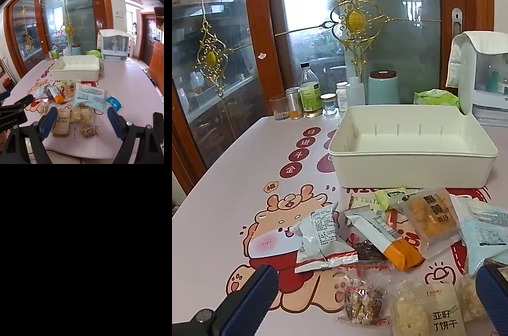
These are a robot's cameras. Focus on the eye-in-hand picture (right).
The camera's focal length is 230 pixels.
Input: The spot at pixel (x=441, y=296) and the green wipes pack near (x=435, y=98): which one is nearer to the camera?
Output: I'd say the spot at pixel (x=441, y=296).
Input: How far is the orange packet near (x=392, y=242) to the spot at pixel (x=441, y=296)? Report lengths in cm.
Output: That's roughly 9.8 centimeters.
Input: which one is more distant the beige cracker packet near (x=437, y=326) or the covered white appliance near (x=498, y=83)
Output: That would be the covered white appliance.
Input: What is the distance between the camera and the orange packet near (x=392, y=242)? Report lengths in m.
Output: The depth is 0.297 meters.
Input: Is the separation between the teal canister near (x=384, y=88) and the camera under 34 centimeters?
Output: nope
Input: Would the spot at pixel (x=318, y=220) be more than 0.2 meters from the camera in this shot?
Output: yep
